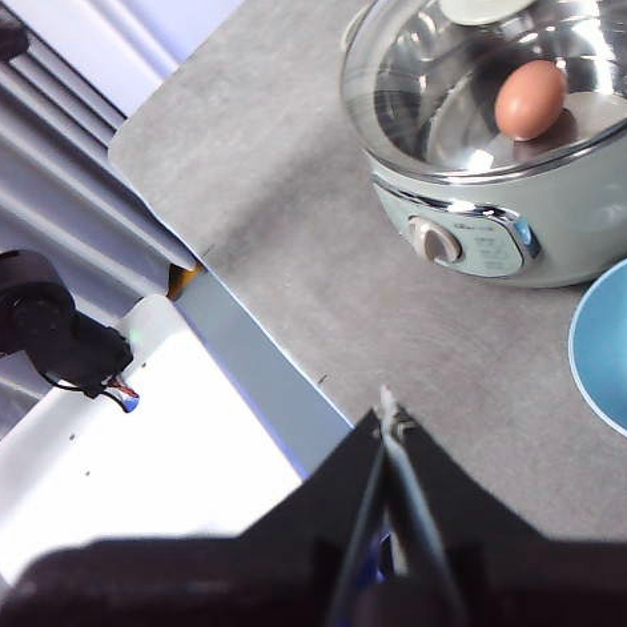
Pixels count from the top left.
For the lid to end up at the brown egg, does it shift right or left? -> right
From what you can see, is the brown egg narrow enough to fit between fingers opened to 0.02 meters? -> No.
